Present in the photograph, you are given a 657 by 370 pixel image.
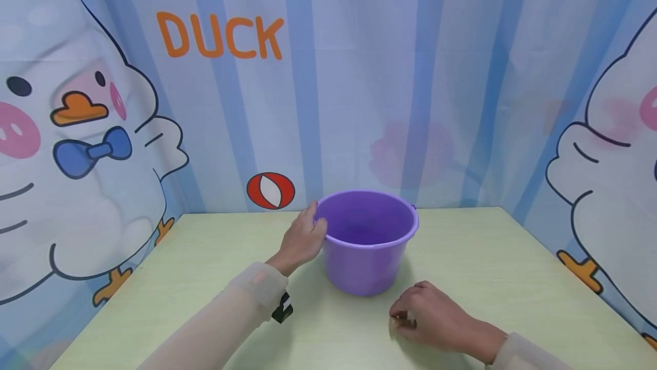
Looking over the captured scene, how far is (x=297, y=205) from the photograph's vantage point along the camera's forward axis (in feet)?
2.67

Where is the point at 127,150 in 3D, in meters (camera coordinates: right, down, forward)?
(-0.424, -0.080, 0.558)

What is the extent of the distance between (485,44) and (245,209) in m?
0.78

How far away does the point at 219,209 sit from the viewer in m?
0.82

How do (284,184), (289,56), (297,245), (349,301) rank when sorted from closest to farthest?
1. (297,245)
2. (349,301)
3. (289,56)
4. (284,184)

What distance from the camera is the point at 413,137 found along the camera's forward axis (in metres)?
0.70

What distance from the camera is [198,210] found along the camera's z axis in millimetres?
832

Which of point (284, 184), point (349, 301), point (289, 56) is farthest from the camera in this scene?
point (284, 184)

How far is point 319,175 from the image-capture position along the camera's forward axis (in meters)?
0.76

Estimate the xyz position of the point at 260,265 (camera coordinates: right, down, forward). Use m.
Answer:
(-0.102, 0.130, 0.392)

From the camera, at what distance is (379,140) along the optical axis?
712mm

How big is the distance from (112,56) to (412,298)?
790 mm

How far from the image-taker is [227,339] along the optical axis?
30.7 centimetres

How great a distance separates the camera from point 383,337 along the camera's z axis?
1.540 feet

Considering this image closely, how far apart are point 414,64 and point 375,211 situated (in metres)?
0.38

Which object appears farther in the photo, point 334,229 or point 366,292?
point 334,229

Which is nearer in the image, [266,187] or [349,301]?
[349,301]

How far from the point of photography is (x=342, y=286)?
21.65 inches

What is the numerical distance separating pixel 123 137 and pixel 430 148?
0.72 m

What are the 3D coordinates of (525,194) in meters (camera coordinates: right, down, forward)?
(0.539, 0.027, 0.730)

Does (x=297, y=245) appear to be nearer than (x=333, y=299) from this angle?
Yes

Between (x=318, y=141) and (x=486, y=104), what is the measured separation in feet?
1.43

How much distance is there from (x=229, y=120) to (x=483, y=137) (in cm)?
66.8
